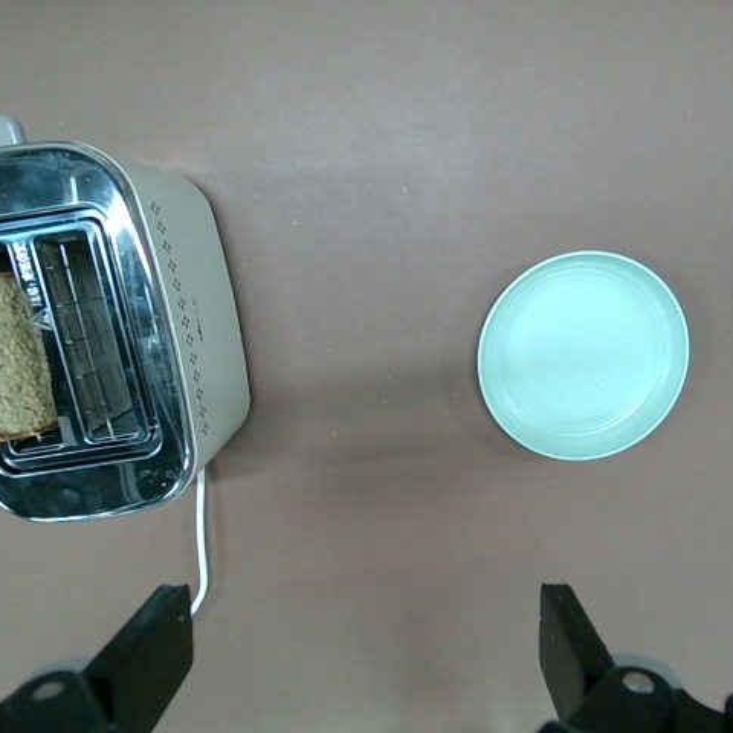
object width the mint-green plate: 19.9 cm
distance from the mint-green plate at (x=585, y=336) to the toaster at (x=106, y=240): 41.4 cm
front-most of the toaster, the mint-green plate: the toaster
